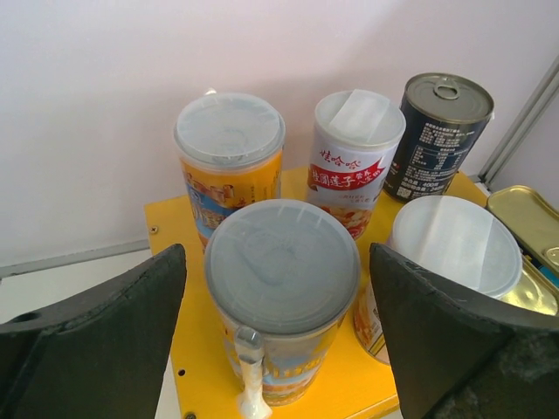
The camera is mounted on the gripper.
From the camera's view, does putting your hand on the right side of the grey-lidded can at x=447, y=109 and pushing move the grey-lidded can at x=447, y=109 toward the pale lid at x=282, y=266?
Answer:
yes
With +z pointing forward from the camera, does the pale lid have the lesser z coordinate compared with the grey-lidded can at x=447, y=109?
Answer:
yes
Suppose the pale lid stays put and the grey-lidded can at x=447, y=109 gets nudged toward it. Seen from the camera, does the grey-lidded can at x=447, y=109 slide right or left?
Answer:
left
